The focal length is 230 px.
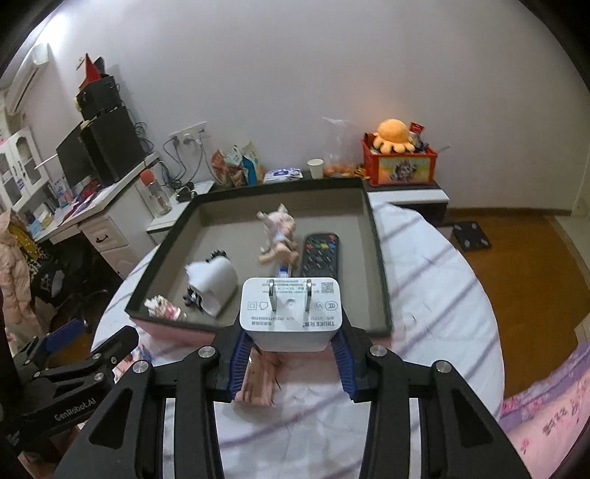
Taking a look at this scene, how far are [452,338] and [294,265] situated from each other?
20.4 centimetres

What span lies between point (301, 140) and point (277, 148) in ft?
0.44

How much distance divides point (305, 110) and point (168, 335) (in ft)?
3.52

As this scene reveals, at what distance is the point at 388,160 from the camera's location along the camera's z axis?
0.85 meters

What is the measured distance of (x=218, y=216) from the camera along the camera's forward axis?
382 mm

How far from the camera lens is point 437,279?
0.744 feet

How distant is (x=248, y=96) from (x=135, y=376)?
1163mm

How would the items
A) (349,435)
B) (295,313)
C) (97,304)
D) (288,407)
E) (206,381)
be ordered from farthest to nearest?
(97,304) > (288,407) > (349,435) > (295,313) > (206,381)

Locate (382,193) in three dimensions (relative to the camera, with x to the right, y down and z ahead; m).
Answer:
(0.402, -0.258, 0.912)

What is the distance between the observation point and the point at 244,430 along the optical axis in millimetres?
158

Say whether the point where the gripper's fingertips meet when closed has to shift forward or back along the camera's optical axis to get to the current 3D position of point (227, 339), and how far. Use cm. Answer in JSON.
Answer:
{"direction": "back", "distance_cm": 4.3}

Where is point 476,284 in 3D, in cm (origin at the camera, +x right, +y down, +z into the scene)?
(22.7, 3.8, 20.8)

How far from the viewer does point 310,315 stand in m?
0.09

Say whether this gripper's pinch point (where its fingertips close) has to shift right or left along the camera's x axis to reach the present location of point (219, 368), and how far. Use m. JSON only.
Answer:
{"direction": "left", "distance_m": 0.026}

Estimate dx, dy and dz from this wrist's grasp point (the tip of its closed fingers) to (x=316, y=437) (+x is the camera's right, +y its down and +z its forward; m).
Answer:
(0.021, 0.120, 0.016)

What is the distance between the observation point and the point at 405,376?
0.197 feet

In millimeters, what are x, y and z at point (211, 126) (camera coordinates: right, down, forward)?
(-414, -660, 1009)

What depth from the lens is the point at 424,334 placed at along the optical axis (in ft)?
0.62

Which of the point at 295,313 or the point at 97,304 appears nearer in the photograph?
the point at 295,313

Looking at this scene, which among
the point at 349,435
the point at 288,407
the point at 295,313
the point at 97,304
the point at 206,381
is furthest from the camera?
the point at 97,304

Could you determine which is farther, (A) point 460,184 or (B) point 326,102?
(A) point 460,184

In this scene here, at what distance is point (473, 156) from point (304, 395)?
151.0cm

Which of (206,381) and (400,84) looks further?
(400,84)

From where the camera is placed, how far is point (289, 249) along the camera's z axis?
257 mm

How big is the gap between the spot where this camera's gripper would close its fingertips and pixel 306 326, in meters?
0.04

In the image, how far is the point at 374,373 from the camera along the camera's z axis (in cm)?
6.9

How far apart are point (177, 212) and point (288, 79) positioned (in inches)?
33.60
